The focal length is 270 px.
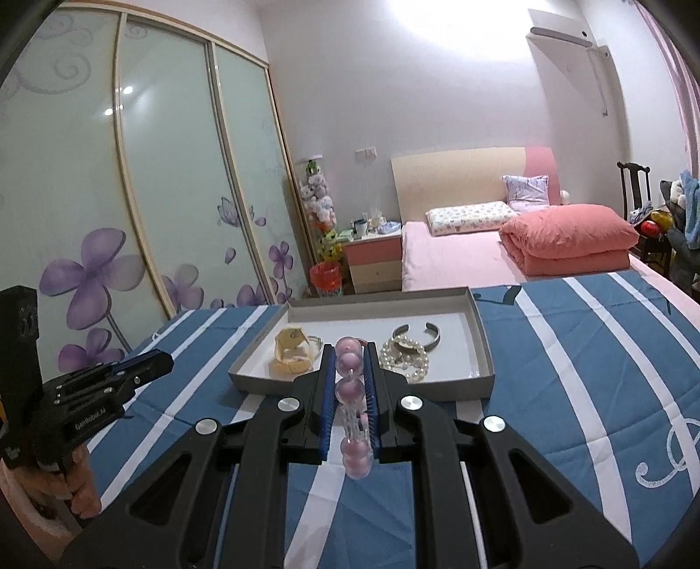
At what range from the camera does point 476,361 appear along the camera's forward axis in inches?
11.57

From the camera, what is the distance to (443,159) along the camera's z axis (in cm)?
192.3

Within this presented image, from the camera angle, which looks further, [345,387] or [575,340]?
[575,340]

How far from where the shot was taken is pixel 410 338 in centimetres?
37.3

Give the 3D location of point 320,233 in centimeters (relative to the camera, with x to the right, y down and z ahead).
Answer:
(-25.4, -44.1, 230.5)

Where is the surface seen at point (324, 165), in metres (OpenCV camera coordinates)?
(-0.218, -1.035, 2.192)

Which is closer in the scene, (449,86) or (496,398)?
(496,398)

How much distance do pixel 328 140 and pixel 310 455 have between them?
2.409 metres

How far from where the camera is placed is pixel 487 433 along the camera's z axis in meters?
0.057

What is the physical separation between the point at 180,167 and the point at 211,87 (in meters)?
0.690

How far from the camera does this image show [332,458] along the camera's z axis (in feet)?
0.723

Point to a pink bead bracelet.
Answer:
(350, 389)

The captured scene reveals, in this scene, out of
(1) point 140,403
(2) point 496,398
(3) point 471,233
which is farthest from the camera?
(3) point 471,233

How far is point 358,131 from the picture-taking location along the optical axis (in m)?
2.019

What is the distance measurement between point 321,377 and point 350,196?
2313 millimetres

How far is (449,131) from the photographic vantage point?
1.855m

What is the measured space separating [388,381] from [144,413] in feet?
1.423

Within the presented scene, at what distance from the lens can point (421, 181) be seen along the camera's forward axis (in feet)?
6.651
